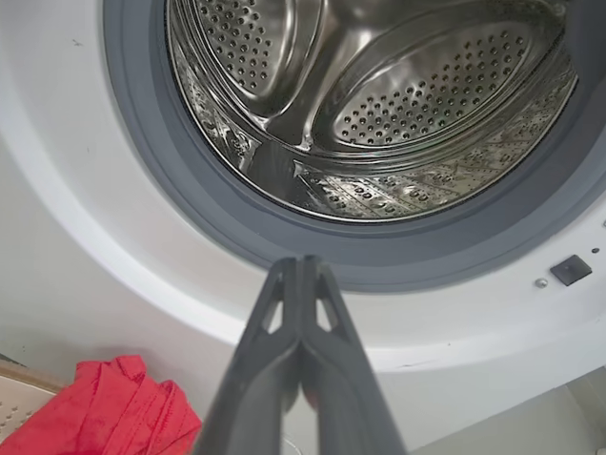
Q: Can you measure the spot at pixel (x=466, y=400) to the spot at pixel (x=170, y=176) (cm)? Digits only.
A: 32.9
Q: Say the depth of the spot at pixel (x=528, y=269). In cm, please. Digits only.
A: 36.0
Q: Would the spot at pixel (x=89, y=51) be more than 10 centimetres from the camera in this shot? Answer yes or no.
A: Yes
